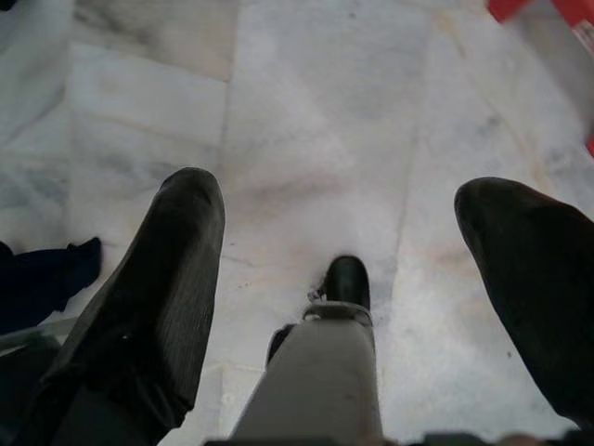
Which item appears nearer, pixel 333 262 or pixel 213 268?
pixel 213 268

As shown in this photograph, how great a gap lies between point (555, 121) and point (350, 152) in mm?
324

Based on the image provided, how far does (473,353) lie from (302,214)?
1.168 ft

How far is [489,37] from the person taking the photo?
0.588m

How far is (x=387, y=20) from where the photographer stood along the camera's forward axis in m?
0.596

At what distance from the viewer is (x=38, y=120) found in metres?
0.664

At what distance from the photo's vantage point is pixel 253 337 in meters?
0.637

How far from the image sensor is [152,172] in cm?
64.2

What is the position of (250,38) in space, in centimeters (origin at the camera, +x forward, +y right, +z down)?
(61.5, -7.9, -30.1)

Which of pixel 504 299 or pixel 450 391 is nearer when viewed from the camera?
pixel 504 299

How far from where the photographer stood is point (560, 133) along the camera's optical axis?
588 mm

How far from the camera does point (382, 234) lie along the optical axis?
0.612m

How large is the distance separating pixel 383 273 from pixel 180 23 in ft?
1.759

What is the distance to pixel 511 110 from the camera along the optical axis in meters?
0.591

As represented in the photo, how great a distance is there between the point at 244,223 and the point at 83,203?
293 millimetres

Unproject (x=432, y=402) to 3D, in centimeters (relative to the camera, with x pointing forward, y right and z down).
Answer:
(61.2, 22.0, 29.7)

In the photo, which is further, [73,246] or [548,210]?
[73,246]

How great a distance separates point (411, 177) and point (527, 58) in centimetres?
25.8

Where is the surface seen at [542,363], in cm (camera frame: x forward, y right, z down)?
(7.2, 4.7, 2.8)

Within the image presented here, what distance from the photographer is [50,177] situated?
0.662 meters

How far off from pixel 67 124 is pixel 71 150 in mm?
47
